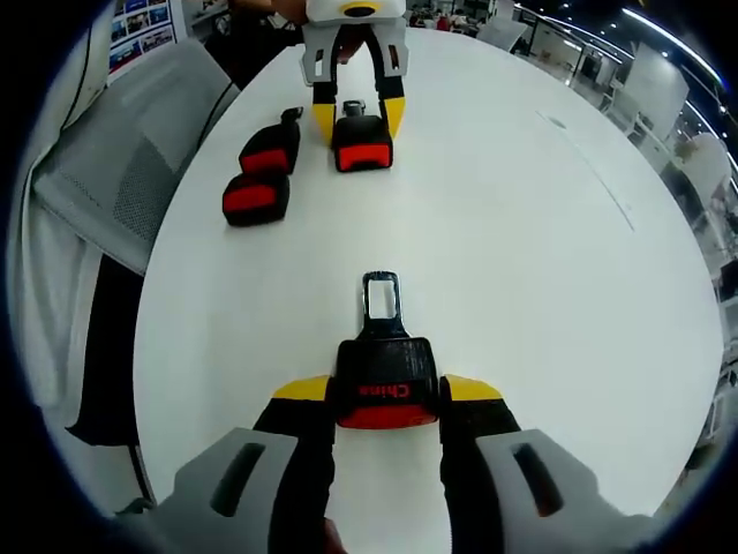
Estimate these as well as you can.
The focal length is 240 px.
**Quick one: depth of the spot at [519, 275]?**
16.7 cm

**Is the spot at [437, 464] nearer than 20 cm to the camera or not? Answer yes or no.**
yes

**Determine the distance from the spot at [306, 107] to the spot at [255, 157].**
18.6 cm

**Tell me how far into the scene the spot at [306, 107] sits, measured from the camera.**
29.1 cm

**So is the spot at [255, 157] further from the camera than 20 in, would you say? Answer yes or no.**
no

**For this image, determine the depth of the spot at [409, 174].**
21.4 cm

